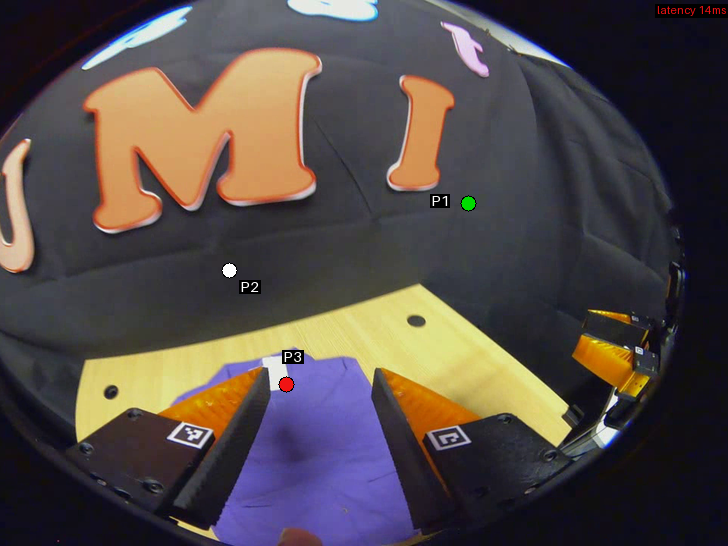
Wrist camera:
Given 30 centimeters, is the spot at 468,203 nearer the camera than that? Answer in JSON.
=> {"value": false}
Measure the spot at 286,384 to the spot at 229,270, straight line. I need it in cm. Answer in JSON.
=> {"value_cm": 29.2}
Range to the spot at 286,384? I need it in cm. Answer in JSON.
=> {"value_cm": 44.2}
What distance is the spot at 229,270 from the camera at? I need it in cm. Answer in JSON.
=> {"value_cm": 40.8}
